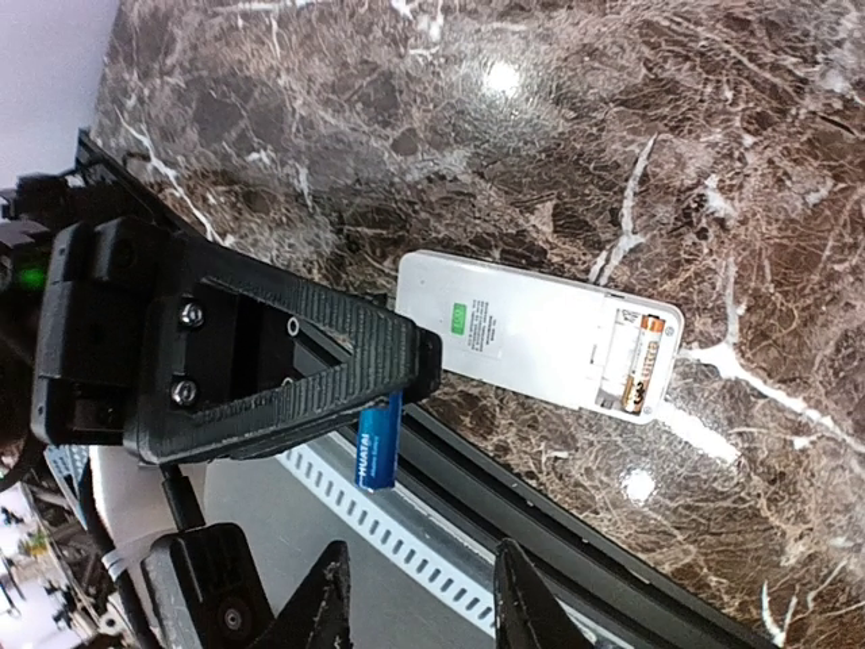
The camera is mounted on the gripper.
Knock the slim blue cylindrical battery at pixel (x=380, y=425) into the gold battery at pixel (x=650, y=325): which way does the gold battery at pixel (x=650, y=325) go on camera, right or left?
right
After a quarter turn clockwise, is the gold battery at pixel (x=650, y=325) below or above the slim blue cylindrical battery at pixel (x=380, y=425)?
below
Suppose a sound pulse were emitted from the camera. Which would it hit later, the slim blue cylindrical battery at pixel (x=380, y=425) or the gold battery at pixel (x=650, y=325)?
the gold battery
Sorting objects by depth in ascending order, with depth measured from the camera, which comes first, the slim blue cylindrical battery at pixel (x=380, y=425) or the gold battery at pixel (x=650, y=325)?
the slim blue cylindrical battery
